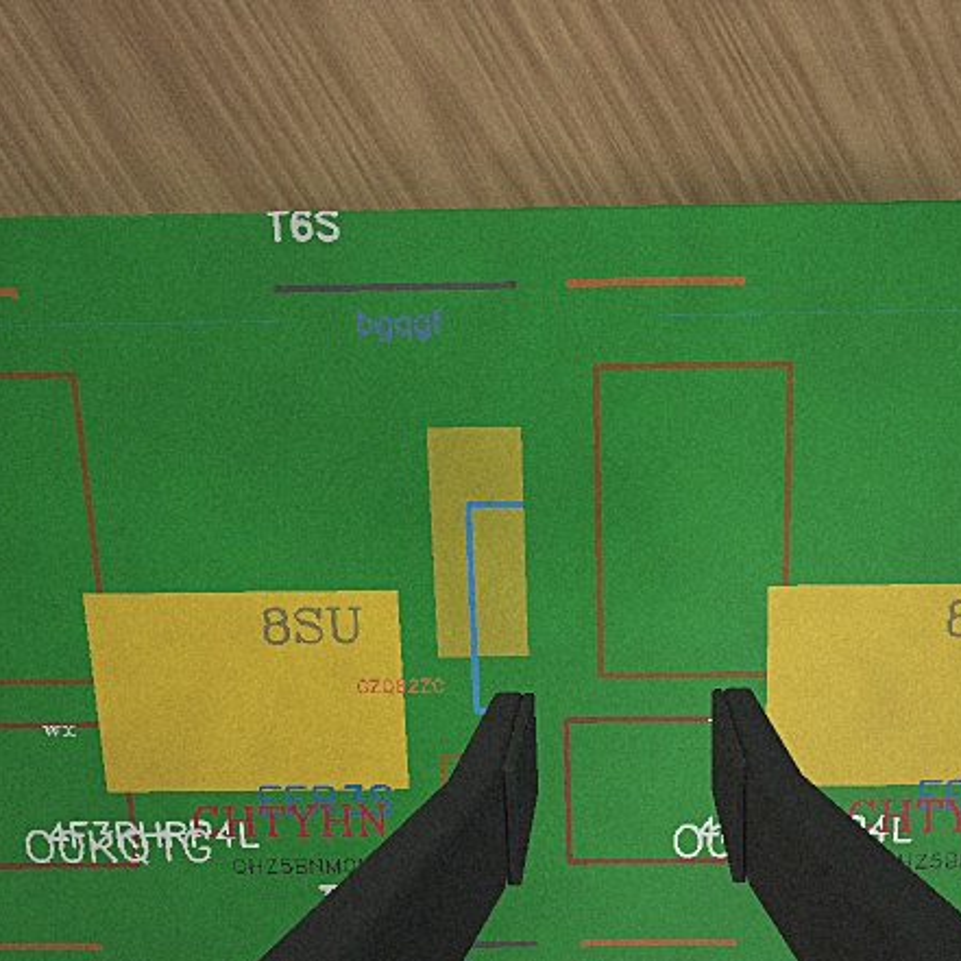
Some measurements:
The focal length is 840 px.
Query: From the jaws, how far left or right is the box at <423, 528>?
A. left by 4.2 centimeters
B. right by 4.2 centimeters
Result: A
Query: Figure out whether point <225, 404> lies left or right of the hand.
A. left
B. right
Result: A
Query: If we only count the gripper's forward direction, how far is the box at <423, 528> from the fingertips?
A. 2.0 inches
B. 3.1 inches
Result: A
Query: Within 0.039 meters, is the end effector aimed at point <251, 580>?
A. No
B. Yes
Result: A
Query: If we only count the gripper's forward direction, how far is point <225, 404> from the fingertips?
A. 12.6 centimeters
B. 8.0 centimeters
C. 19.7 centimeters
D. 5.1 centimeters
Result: D
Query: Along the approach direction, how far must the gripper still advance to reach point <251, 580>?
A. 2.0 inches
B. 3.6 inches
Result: A
